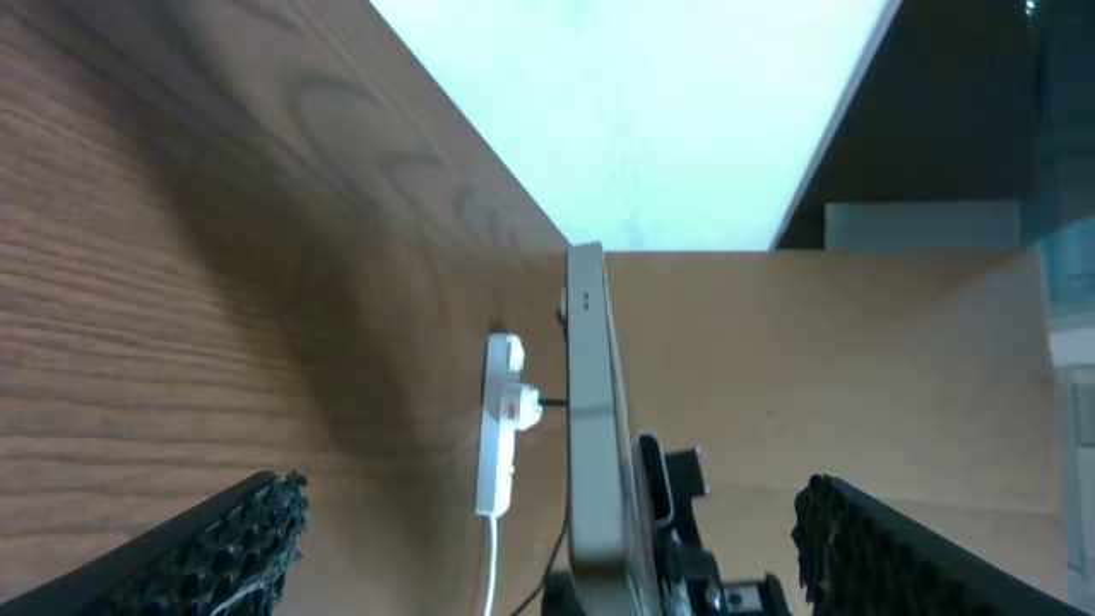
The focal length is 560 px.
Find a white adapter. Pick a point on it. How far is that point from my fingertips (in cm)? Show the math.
Where the fingertips would meet: pixel (546, 505), depth ≈ 9.5 cm
White adapter: pixel (510, 399), depth ≈ 61.4 cm
Forward = object depth - fingertip depth = 61.4 - 9.5 = 51.9 cm
Right of the fingertips ≈ -4.5 cm
Down from the fingertips ≈ 6.6 cm
Straight-line distance = √(forward² + right² + down²) = √(51.9² + (-4.5)² + 6.6²) = 52.5 cm
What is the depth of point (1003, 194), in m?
0.932
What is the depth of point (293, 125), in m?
0.328
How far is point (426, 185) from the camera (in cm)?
49.3
